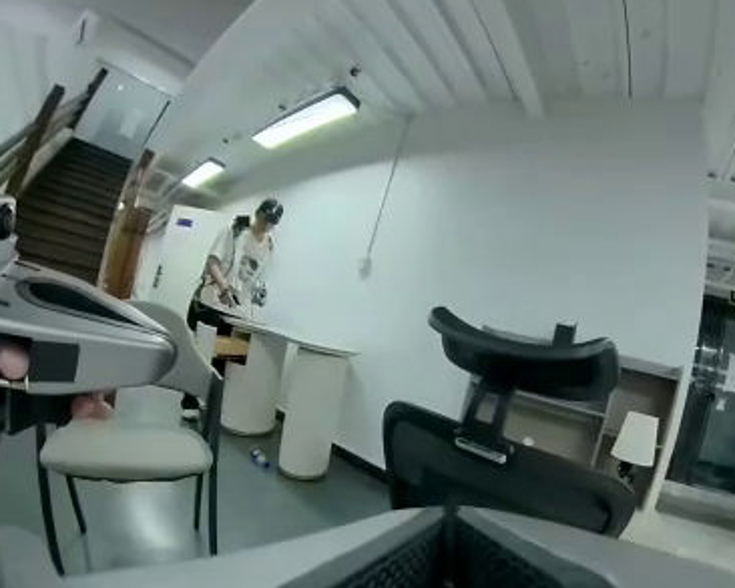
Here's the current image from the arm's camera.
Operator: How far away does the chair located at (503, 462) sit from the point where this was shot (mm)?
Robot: About 380 mm.
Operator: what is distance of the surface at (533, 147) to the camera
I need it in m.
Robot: About 1.574 m.
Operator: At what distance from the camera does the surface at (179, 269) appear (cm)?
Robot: About 420.4 cm.
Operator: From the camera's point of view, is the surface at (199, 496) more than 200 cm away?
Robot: No.
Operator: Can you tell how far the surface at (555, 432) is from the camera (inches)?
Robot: About 41.1 in.
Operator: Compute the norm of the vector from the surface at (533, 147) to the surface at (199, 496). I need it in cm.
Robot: About 230.9 cm.
